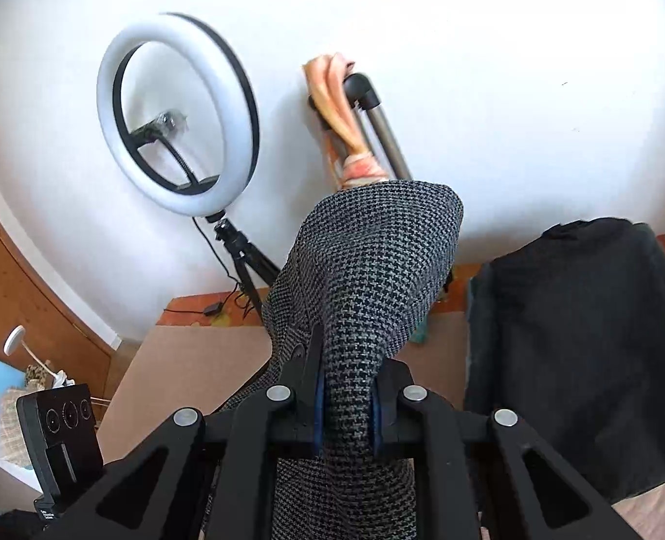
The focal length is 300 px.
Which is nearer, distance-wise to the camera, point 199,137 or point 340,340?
point 340,340

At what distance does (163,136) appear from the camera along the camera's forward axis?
297mm

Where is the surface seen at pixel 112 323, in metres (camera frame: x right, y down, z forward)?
(-1.248, 0.314, 1.348)

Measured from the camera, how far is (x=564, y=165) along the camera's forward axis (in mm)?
249

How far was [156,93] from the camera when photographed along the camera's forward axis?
12.32 inches

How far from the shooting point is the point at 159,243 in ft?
1.909

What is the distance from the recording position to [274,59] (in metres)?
0.260

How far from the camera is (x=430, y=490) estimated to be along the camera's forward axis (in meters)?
0.044

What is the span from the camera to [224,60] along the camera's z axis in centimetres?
18.5

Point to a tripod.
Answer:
(244, 253)

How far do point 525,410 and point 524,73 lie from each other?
29.6 cm

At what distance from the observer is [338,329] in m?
0.088

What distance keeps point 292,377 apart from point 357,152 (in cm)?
19.5

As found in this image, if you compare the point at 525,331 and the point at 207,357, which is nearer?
the point at 525,331

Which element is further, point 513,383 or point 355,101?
point 355,101

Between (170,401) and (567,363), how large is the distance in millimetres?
584

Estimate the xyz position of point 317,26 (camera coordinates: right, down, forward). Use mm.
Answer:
(-16, -240, 224)

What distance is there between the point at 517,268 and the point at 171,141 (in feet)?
1.520

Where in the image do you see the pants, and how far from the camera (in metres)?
(366, 267), 0.098 metres
